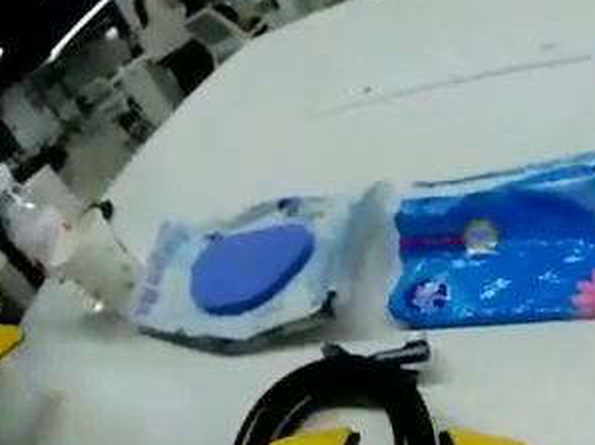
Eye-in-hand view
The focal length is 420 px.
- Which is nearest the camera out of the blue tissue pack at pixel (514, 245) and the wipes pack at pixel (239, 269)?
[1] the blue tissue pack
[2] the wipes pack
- 1
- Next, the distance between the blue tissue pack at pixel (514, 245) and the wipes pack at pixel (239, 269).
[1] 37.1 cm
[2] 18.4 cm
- 2
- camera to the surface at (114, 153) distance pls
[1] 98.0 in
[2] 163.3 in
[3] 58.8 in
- 2
